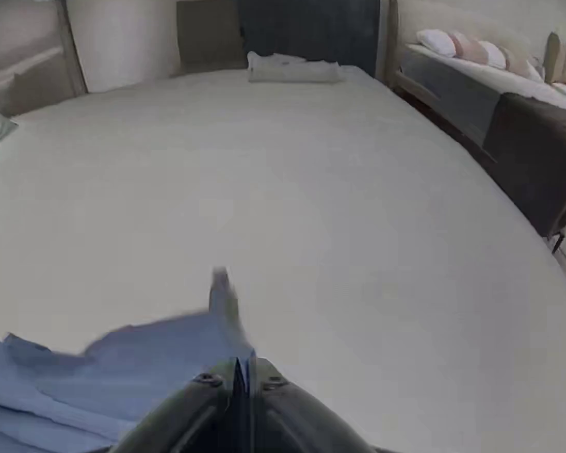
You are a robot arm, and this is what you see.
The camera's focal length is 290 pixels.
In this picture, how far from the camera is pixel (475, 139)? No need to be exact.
148 cm
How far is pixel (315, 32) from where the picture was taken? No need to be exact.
229 cm
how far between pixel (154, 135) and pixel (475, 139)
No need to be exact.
173 cm
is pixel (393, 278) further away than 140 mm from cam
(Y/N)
Y
